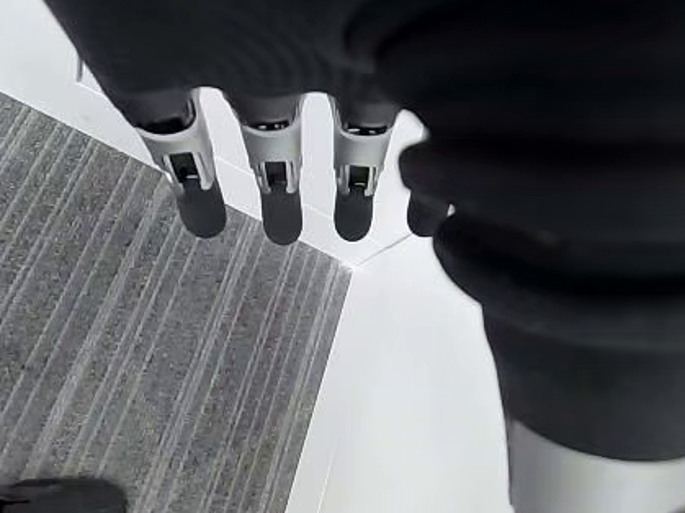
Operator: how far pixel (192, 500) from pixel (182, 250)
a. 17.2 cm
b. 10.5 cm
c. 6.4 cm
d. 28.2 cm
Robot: d.
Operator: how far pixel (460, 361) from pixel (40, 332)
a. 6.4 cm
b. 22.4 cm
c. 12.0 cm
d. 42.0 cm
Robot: d.
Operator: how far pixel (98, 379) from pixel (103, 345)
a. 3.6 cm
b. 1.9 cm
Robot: a.
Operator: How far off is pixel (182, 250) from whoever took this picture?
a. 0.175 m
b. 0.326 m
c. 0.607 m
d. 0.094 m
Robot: c.
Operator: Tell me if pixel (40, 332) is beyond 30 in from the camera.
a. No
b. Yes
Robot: a.
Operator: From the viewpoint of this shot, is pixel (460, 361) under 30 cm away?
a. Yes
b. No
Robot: b.
